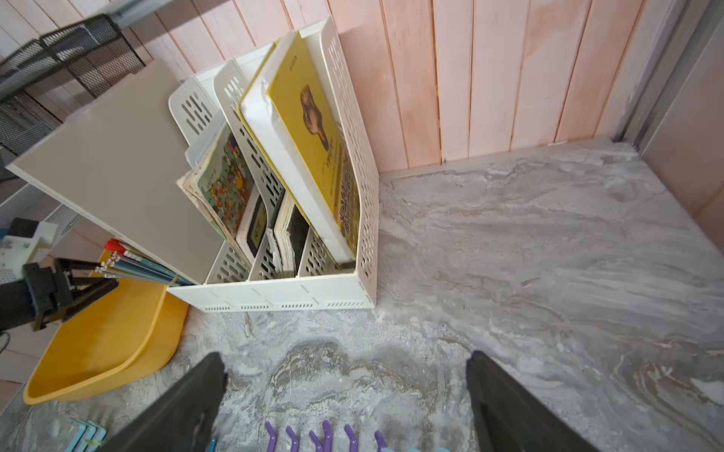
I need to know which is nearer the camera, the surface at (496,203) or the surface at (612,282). The surface at (612,282)
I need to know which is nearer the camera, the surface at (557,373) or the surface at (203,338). The surface at (557,373)
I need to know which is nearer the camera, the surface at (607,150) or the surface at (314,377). The surface at (314,377)
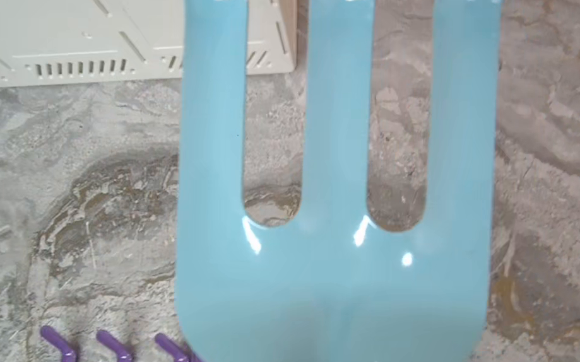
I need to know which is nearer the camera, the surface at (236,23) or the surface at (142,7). The surface at (236,23)
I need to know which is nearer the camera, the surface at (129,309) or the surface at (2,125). The surface at (129,309)
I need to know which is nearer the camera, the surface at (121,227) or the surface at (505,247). The surface at (505,247)
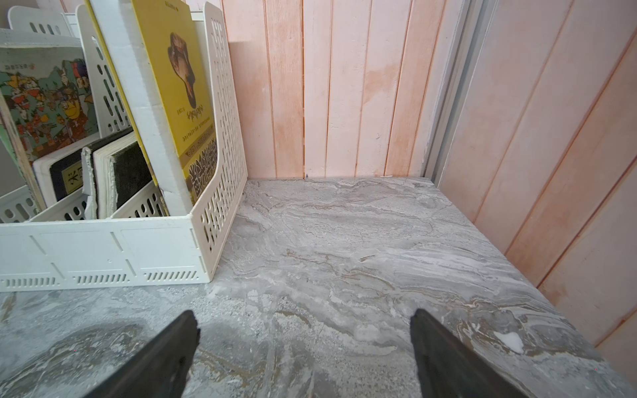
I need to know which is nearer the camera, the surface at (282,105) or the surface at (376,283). The surface at (376,283)
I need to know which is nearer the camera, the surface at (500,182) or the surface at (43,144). The surface at (43,144)
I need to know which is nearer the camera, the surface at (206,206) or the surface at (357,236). The surface at (206,206)
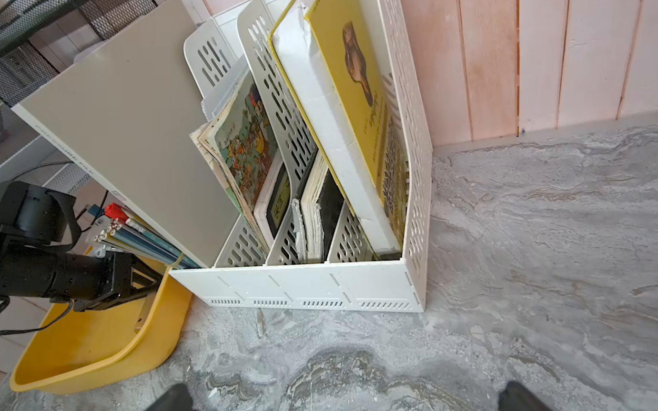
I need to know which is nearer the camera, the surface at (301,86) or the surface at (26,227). The surface at (301,86)
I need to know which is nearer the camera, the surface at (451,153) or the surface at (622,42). The surface at (622,42)
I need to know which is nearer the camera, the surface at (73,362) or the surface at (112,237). The surface at (112,237)
